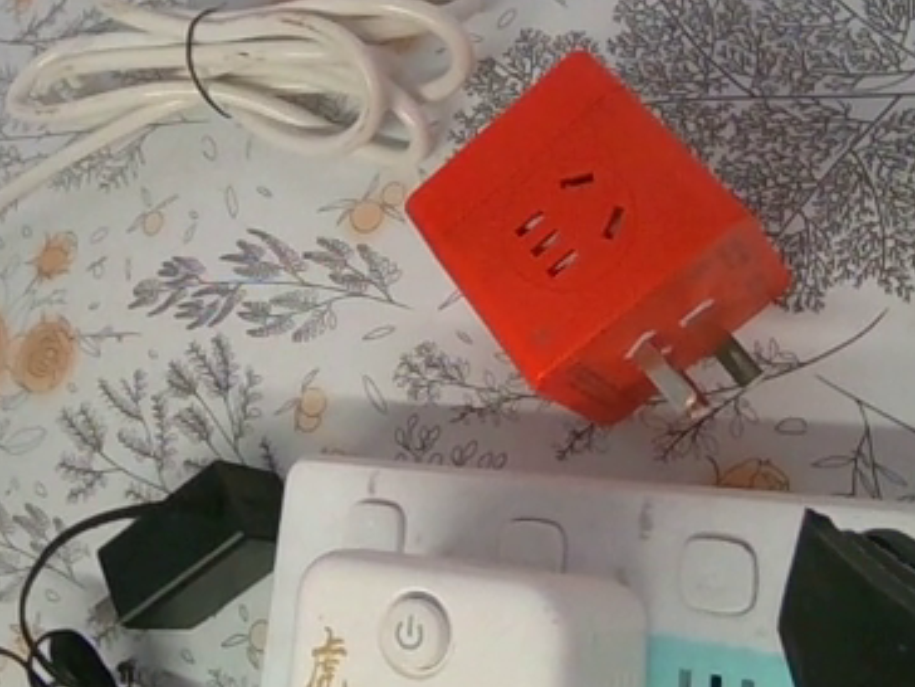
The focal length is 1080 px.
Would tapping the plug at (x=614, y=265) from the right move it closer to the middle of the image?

Yes.

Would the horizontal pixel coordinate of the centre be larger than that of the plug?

No.

